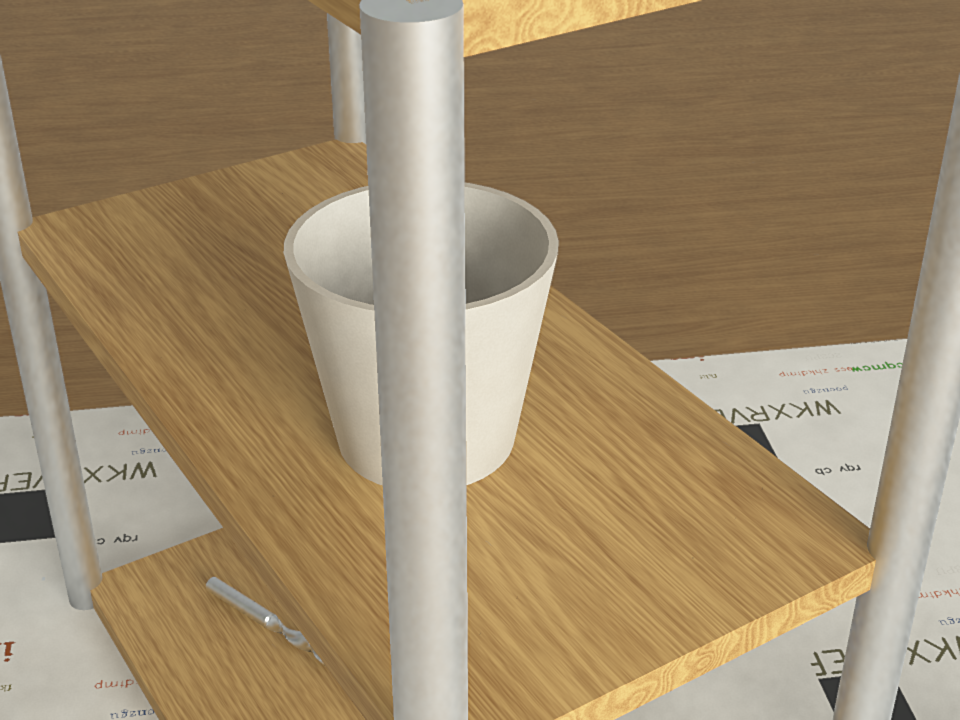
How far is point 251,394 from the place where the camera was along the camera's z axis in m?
0.517

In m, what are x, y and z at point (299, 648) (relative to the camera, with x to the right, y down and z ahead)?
(-0.087, 0.140, 0.697)

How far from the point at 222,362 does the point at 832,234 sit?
7.426 feet

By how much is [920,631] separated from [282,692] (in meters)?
0.320

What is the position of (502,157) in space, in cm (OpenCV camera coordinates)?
(4.6, -41.2, 292.8)

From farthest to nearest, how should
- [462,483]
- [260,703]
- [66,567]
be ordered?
[66,567] > [260,703] > [462,483]

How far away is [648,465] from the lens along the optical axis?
1.584ft

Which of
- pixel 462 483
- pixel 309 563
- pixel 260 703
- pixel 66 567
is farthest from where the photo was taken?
pixel 66 567

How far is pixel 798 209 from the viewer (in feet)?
8.990

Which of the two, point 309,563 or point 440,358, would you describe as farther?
point 309,563

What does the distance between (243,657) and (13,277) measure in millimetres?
211

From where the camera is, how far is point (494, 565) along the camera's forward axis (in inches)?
17.38

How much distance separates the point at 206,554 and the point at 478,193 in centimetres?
34.6

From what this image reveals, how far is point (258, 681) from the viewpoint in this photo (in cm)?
68.2

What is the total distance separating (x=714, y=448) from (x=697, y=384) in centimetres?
42.2

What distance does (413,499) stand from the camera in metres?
0.309

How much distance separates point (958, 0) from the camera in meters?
3.691

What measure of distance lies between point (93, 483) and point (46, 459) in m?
0.143

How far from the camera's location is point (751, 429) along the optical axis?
869mm

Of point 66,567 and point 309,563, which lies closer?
point 309,563

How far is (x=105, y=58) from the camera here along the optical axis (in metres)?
3.367

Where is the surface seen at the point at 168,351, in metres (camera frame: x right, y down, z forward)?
(-0.117, -0.003, 0.541)

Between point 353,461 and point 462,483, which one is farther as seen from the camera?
point 353,461
